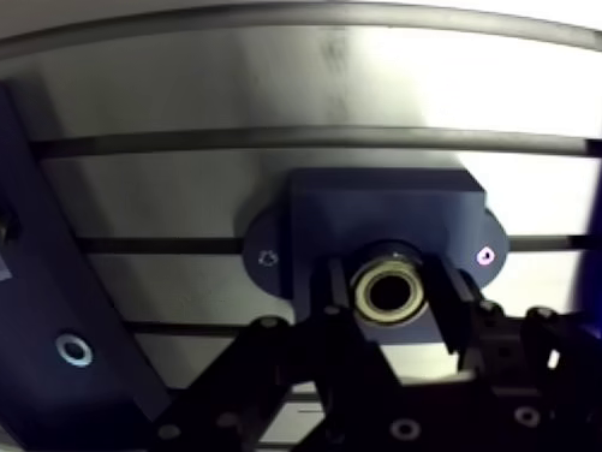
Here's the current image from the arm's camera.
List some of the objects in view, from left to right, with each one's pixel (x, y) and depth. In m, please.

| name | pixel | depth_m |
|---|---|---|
| metal bolt | [267, 257] | 0.199 |
| brass ring | [369, 275] | 0.172 |
| metal bolt | [486, 256] | 0.198 |

